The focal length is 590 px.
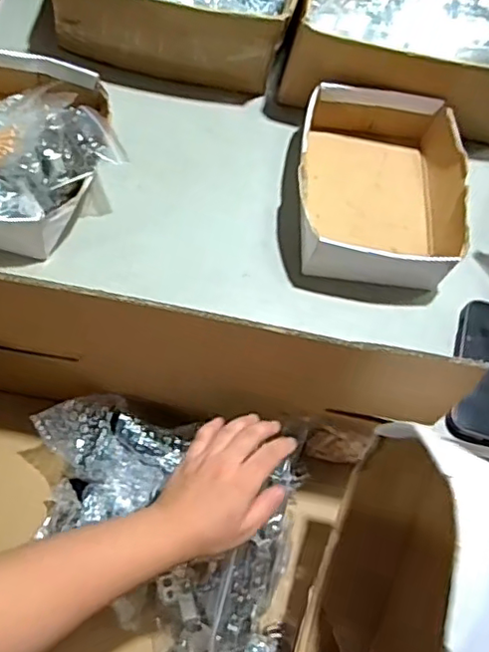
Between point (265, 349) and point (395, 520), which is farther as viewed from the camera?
point (265, 349)

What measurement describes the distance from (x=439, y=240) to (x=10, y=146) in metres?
0.522

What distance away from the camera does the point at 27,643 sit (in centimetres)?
36.5

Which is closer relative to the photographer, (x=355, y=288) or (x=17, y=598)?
(x=17, y=598)

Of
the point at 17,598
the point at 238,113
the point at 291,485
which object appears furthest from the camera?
the point at 238,113

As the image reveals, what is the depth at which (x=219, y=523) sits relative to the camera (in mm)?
492

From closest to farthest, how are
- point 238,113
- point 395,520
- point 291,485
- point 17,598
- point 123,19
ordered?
point 17,598
point 395,520
point 291,485
point 123,19
point 238,113

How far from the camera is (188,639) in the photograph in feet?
1.923

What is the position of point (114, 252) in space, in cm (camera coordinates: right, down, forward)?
(-15.9, -8.8, 69.3)

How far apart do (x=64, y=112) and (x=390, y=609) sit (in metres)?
0.646

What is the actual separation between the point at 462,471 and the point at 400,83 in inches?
20.63

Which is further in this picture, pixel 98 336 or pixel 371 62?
pixel 371 62

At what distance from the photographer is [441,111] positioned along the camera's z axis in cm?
78.8

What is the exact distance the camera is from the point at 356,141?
32.16 inches

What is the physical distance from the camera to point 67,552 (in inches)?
16.00

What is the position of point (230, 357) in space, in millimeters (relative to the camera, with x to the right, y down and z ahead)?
(-21, 39, 712)

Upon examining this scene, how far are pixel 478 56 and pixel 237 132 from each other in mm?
291

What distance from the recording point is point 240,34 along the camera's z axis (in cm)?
75.4

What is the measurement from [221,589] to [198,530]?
12.7cm

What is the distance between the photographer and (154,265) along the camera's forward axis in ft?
2.306

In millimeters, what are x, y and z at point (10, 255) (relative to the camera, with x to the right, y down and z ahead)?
(-285, -86, 684)

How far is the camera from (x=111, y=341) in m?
0.679

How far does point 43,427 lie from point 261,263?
1.043 feet
